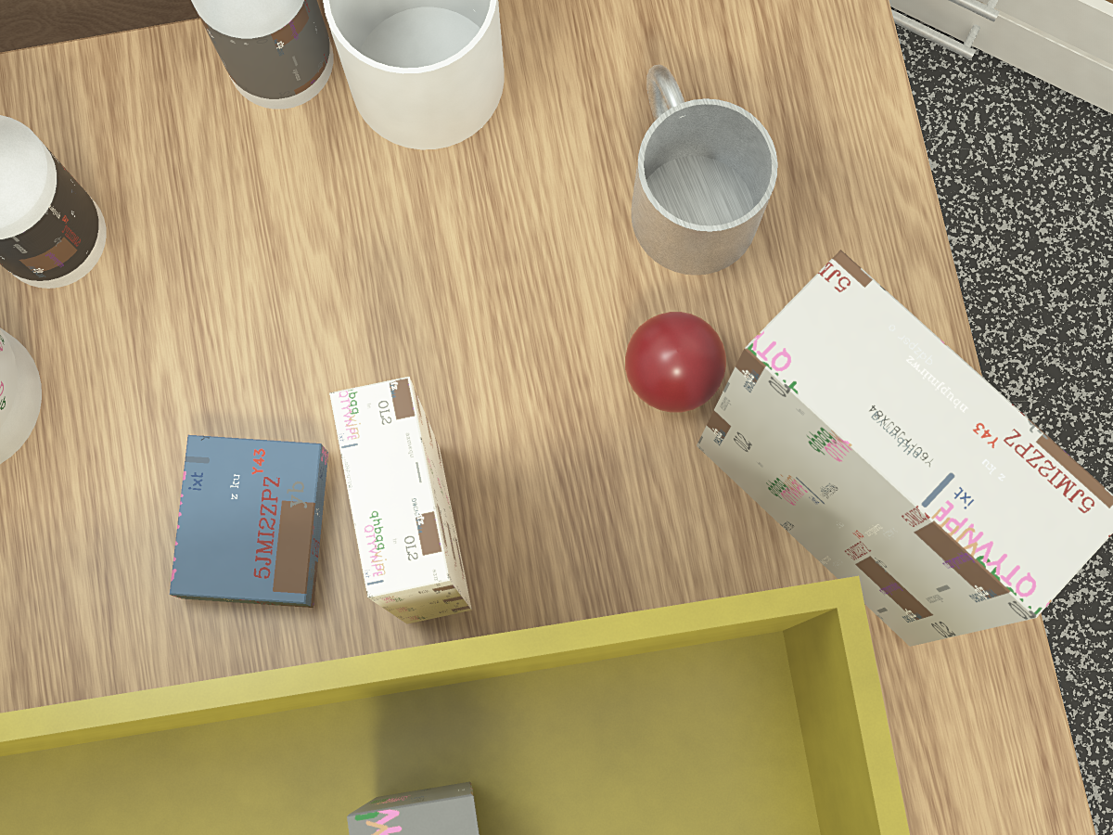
* **distance from camera to the mug @ [699, 180]:** 88.8 cm
* **estimated depth of the surface at [187, 10]:** 104.0 cm
* **estimated depth of the box @ [249, 521]:** 82.5 cm
* **spatial distance the ball @ [675, 362] to the mug @ [699, 180]:** 13.1 cm
* **sensor-to-ball @ [675, 362] distance:** 81.6 cm
* **the surface at [894, 626] to the box @ [249, 521] straight line:** 34.9 cm
* **viewer distance to the surface at [894, 626]:** 83.1 cm
